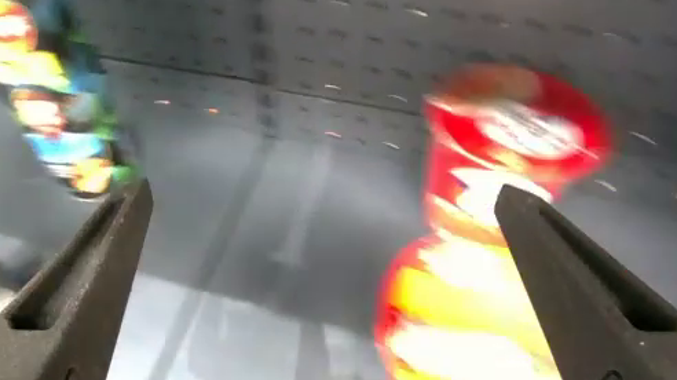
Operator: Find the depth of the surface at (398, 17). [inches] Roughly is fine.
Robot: 13 in
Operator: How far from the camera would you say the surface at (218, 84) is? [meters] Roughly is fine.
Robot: 0.41 m
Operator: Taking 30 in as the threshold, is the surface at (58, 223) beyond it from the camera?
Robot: no
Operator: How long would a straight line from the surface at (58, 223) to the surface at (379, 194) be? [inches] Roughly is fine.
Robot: 11 in
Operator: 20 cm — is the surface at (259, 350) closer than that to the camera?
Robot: no
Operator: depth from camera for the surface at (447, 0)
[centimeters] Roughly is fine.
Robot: 32 cm
